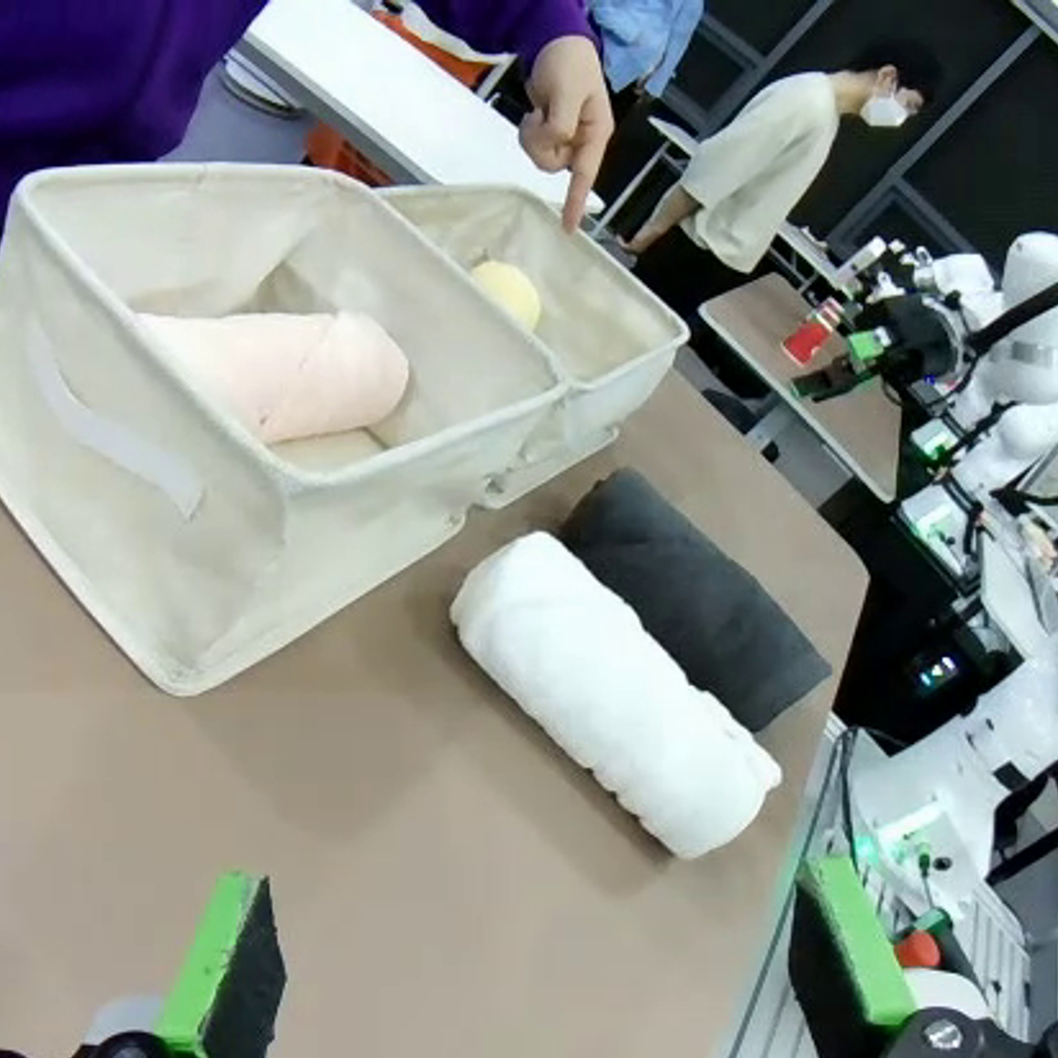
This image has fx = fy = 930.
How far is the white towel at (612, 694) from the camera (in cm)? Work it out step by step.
Real size ≈ 20.6 cm
Edges: (481, 563), (742, 825)
Apparent size = √((742 - 481)² + (825 - 563)²) = 370 px
Depth = focal length · real size / apparent size = 930 · 20.6 / 370 = 51.8 cm
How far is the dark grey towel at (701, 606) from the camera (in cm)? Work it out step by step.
Real size ≈ 20.5 cm
Edges: (593, 489), (790, 703)
Apparent size = √((790 - 593)² + (703 - 489)²) = 291 px
Depth = focal length · real size / apparent size = 930 · 20.5 / 291 = 65.5 cm
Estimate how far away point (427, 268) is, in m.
0.566
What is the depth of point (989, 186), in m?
3.674
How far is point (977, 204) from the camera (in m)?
3.739
